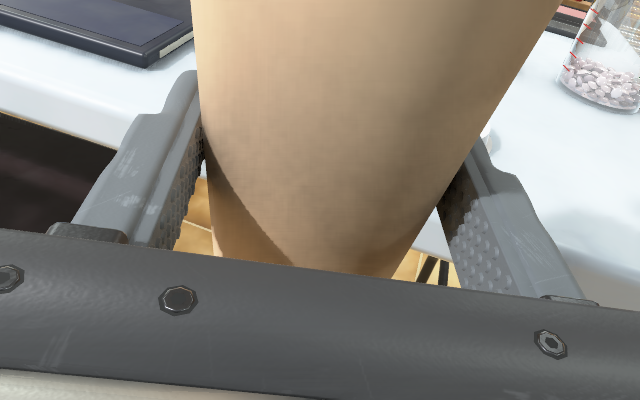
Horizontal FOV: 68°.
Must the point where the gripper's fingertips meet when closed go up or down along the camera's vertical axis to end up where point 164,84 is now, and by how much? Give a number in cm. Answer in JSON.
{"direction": "up", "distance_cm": 6.2}

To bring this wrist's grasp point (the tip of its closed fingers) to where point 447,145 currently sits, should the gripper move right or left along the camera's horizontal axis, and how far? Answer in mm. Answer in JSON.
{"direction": "right", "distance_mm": 25}

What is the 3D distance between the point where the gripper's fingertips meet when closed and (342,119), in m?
0.06

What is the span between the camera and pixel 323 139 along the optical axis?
0.307ft

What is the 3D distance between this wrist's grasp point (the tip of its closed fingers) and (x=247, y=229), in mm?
49

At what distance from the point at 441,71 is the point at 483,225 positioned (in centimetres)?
4.2

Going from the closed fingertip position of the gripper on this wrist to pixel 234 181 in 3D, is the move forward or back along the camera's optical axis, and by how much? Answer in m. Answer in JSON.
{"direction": "back", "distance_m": 0.038}

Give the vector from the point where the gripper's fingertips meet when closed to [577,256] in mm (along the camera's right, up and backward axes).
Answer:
(157, -60, -144)

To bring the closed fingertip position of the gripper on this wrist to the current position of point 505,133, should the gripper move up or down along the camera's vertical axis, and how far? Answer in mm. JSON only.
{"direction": "up", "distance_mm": 32}

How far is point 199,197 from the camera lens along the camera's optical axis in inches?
54.87

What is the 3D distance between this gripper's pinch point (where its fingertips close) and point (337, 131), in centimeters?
6.0

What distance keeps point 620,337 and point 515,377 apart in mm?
21

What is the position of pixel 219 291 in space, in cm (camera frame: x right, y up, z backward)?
(-1.3, -1.2, -6.2)

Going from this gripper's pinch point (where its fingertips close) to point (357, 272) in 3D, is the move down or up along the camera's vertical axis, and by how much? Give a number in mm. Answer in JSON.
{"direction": "down", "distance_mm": 44}

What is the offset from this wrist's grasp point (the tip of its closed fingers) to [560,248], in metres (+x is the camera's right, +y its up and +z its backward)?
(0.148, -0.055, -0.145)

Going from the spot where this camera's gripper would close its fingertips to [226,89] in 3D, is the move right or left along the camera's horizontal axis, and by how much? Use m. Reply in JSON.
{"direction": "left", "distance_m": 0.021}

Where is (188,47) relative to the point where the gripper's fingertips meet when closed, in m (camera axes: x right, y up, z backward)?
(-0.117, 0.109, -0.265)

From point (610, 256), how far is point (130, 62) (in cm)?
36.3

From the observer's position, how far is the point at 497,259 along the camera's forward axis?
10.3 cm

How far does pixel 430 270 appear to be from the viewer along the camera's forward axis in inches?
46.70
